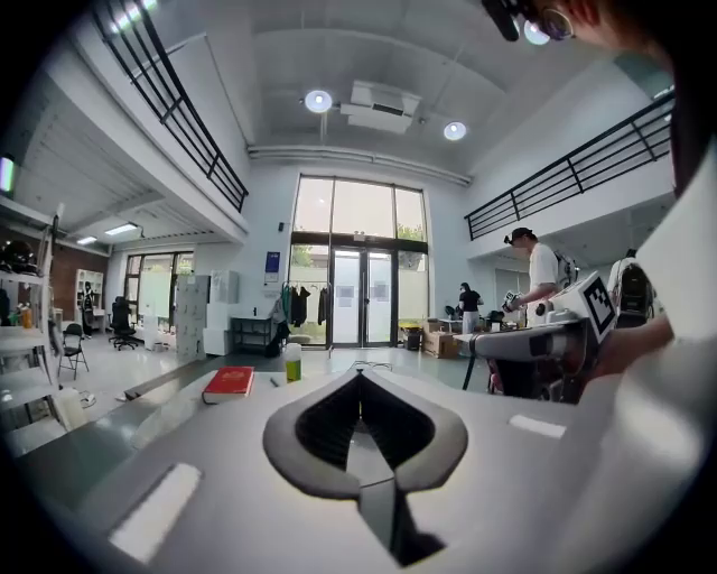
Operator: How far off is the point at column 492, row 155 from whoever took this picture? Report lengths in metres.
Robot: I'd estimate 2.939 metres.
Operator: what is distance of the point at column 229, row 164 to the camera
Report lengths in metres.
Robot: Depth: 2.357 metres.
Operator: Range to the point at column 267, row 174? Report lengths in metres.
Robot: About 3.496 metres from the camera.
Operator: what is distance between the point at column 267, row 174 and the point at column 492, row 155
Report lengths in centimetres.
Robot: About 572.1 centimetres apart.
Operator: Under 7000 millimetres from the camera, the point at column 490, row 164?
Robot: Yes.
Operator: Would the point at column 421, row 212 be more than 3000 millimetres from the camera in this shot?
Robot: Yes.
